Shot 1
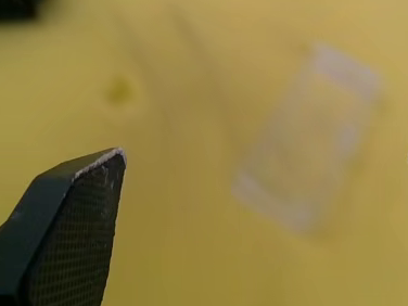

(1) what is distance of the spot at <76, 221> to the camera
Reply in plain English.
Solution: Somewhere near 0.075 meters.
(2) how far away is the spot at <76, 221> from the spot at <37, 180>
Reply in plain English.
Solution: The distance is about 0.010 meters.
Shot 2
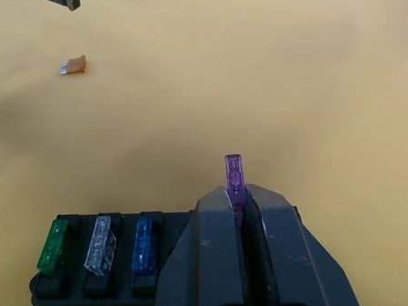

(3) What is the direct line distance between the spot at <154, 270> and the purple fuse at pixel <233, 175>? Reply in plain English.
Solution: The distance is about 0.050 meters.
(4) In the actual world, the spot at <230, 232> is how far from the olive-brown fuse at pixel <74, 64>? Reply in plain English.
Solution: 0.240 meters
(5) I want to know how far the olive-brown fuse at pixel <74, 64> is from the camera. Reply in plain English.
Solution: Its depth is about 0.270 meters.
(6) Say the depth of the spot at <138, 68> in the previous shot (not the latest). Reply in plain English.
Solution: Around 0.203 meters.
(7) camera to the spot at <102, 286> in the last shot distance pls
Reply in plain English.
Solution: 0.119 meters from the camera.
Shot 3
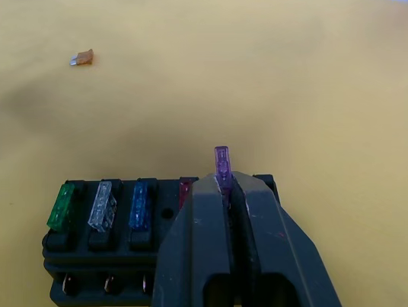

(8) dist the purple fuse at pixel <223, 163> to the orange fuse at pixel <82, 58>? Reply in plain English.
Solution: It comes to 0.210 meters.
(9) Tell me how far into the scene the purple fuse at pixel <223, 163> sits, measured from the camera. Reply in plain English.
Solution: Depth: 0.101 meters.
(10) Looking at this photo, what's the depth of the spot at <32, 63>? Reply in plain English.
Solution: Somewhere near 0.256 meters.
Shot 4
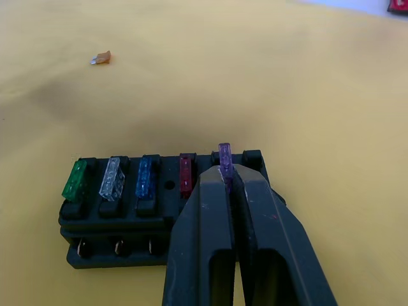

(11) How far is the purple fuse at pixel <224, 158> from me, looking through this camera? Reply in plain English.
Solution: It's roughly 0.101 meters from the lens.
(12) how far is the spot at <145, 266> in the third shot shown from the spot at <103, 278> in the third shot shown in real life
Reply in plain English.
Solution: It's about 0.021 meters.
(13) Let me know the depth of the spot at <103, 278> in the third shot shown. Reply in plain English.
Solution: I'd say 0.126 meters.
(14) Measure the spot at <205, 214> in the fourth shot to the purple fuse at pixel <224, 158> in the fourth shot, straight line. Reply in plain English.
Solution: I'd say 0.040 meters.
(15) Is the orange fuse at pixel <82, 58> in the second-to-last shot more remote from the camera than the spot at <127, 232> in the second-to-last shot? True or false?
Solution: True
